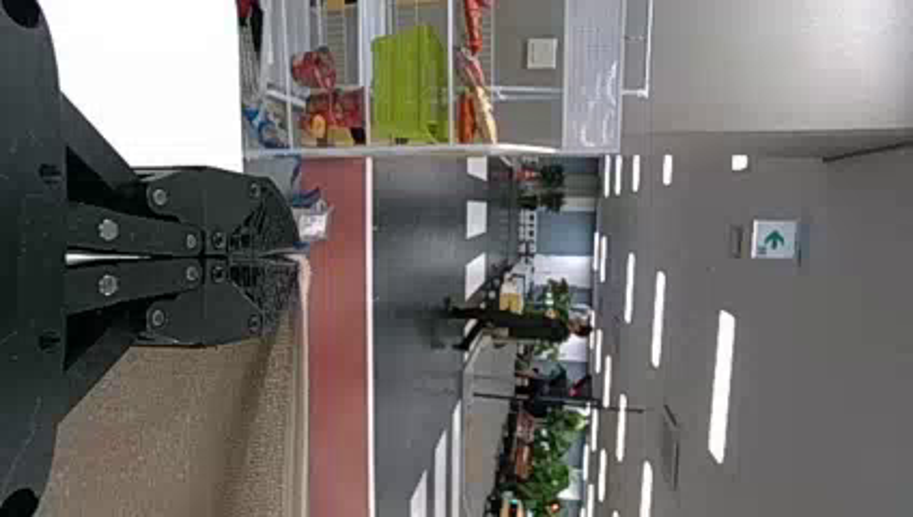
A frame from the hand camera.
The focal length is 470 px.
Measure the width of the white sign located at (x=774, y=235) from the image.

Approximately 25 cm.

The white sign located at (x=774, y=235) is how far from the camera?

Approximately 275 cm.

